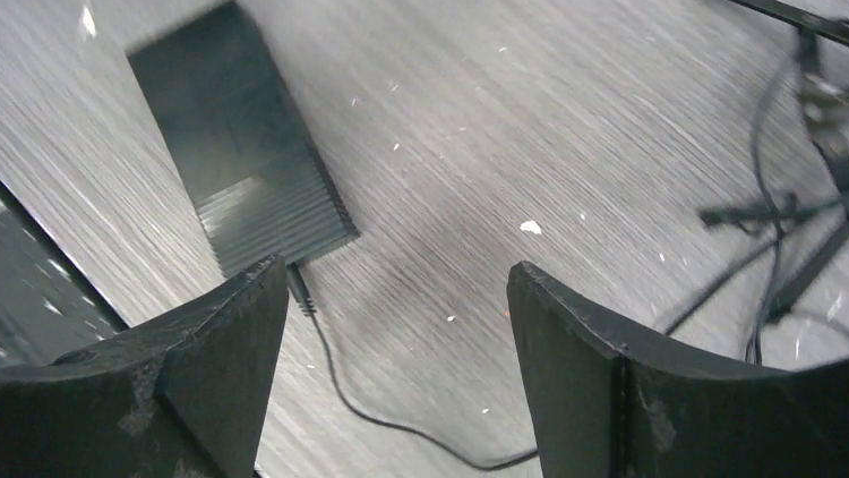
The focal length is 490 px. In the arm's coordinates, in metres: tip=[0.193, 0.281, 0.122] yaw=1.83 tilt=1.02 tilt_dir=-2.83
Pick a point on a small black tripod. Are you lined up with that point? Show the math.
Small black tripod: pixel (833, 104)
Going straight down, the gripper lands at: (417, 275)
Error right in the image ≈ 0.169 m
Error up in the image ≈ 0.066 m
Image right, in the arm's axes = (cos(yaw), sin(yaw)) = (cos(1.83), sin(1.83)) = (-0.256, 0.967)
Image up, in the arm's axes = (-sin(yaw), cos(yaw)) = (-0.967, -0.256)
Move = error right × image right + error up × image up = 0.169 × (-0.256, 0.967) + 0.066 × (-0.967, -0.256) = (-0.107, 0.147) m
New position = tip + move = (0.193, 0.281) + (-0.107, 0.147) = (0.086, 0.428) m
Distance to move = √((-0.107)² + 0.147²) = 0.182 m
Lined up (within 0.02 m)? 0.182 ≥ 0.02, so no
